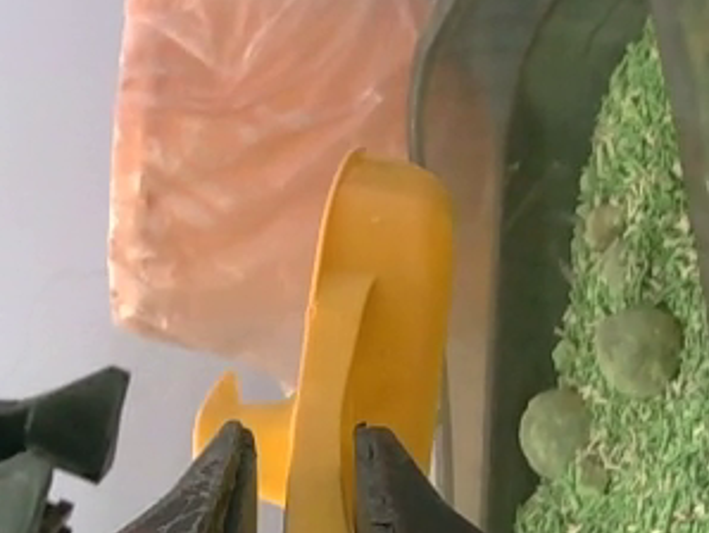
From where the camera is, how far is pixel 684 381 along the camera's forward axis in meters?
0.311

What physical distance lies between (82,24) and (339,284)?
77.4cm

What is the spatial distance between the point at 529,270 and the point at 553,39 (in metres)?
0.096

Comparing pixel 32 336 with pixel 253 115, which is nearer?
pixel 253 115

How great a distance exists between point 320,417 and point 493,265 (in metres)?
0.259

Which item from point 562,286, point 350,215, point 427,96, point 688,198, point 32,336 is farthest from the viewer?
point 32,336

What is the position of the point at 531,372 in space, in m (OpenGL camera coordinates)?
(0.075, -0.045, -0.395)

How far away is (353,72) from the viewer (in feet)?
1.701

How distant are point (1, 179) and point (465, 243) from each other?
0.614 meters

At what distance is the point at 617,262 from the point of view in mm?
372

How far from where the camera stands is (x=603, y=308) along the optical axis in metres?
0.371

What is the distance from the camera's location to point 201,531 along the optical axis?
0.096 metres

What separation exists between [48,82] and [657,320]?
704 mm

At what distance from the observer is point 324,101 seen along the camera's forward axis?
51.5 cm

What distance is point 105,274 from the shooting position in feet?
2.896

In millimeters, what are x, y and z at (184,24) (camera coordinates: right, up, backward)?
(-91, 129, -505)

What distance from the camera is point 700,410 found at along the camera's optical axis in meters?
0.289

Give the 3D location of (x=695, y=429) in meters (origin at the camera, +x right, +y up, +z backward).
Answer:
(0.106, -0.051, -0.289)

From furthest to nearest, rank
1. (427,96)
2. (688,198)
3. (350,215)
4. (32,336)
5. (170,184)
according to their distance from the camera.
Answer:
(32,336)
(170,184)
(427,96)
(350,215)
(688,198)

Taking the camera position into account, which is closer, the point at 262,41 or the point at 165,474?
the point at 262,41

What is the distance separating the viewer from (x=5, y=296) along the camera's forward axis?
2.847 feet

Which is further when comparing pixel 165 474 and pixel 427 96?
pixel 165 474

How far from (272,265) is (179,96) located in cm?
10.4
